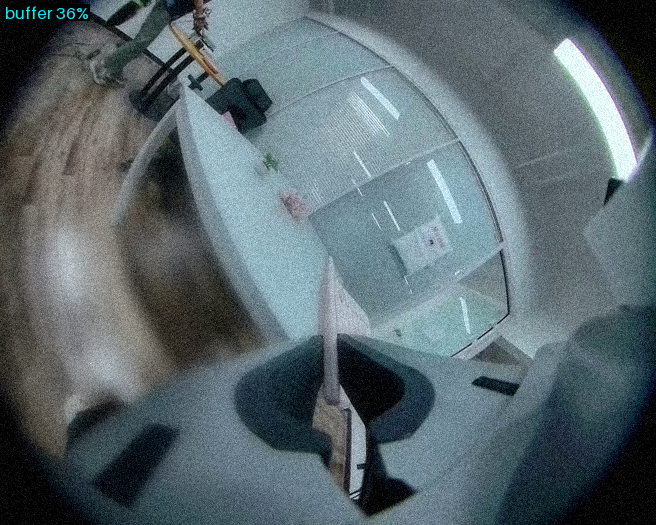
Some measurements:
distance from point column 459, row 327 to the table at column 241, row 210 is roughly two hundred thirty-six centimetres
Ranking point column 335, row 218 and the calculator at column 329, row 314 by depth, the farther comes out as point column 335, row 218.
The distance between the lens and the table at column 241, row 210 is thirty-four centimetres.
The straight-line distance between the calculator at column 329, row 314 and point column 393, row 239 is one hundred thirty-one centimetres.
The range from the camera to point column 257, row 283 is twenty-eight centimetres.
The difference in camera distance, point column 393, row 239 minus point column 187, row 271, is forty-four centimetres.
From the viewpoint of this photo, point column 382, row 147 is one hundred fourteen centimetres away.
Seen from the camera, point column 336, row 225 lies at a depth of one hundred thirty centimetres.
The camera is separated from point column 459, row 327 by one hundred forty-nine centimetres.
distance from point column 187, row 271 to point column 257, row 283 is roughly ninety-seven centimetres
